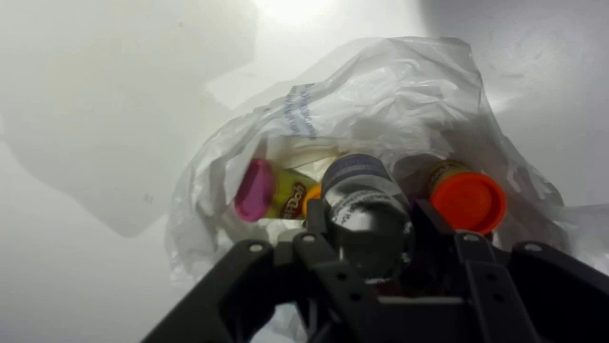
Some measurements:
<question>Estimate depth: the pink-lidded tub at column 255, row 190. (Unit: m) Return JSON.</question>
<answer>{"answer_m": 0.272}</answer>
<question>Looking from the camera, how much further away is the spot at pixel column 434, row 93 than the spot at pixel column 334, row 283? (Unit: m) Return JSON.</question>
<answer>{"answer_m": 0.160}</answer>
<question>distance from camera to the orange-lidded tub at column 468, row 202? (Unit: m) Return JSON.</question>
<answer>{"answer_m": 0.251}</answer>
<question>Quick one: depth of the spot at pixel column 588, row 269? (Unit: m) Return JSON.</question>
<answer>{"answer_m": 0.107}</answer>
